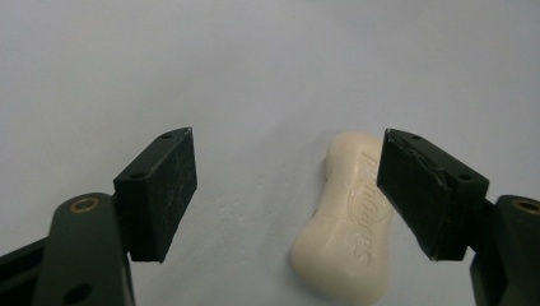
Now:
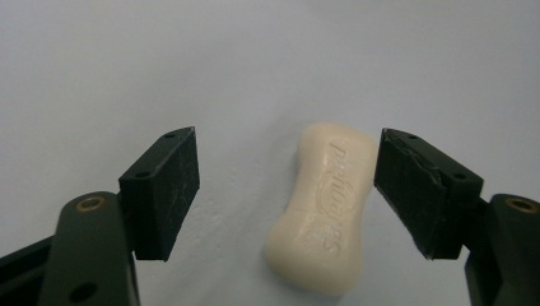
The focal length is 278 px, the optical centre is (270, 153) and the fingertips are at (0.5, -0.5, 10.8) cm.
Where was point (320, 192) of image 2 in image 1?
[352, 199]
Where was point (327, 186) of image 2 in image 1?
[359, 194]
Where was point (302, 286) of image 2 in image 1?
[329, 293]
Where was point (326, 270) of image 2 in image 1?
[356, 279]
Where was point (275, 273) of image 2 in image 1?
[301, 279]
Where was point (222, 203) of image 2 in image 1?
[248, 205]
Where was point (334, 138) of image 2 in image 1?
[365, 147]
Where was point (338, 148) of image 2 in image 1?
[369, 158]
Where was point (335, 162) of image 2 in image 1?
[367, 171]
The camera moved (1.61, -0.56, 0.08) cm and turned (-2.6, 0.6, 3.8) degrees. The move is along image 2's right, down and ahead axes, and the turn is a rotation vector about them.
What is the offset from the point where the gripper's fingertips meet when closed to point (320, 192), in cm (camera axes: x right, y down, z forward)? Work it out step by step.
In image 1: (352, 199)
Lens distortion: small
Corrected for the turn = (352, 199) rotated by (2.6, -0.6, -3.8) degrees = (351, 181)
Shift in x = 351 - 320 = 31 px
Pixels from centre = 351 - 270 = 81 px
Depth = (focal length × move right - pixels from centre × move ahead) / shift = (278 × 1.61 - 81 × 0.08) / 31 = (447.58 - 6.48) / 31 = 441.1 / 31 = 14.2 cm
Right of the camera = (x - centre x) × depth / focal length = (320 - 270) × 14.2 / 278 = 2.6 cm
Down from the camera = (y - centre y) × depth / focal length = (192 - 153) × 14.2 / 278 = 2.0 cm
Offset = (right, down, depth) - fingertips = (2.6, 2.0, 14.2) - (0.5, -0.5, 10.8) = (2.1, 2.5, 3.4) cm
Is that point where the fingertips would close? no
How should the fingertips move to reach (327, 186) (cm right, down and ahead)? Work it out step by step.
In image 1: (359, 194)
Lens distortion: small
Corrected for the turn = (359, 194) rotated by (2.6, -0.6, -3.8) degrees = (357, 175)
Shift in x = 357 - 327 = 30 px
Pixels from centre = 357 - 270 = 87 px
Depth = (focal length × move right - pixels from centre × move ahead) / shift = (278 × 1.61 - 87 × 0.08) / 30 = (447.58 - 6.96) / 30 = 440.62 / 30 = 14.7 cm
Right of the camera = (x - centre x) × depth / focal length = (327 - 270) × 14.7 / 278 = 3.0 cm
Down from the camera = (y - centre y) × depth / focal length = (186 - 153) × 14.7 / 278 = 1.7 cm
Offset = (right, down, depth) - fingertips = (3.0, 1.7, 14.7) - (0.5, -0.5, 10.8) = (2.5, 2.2, 3.9) cm
Is that point where the fingertips would close? no
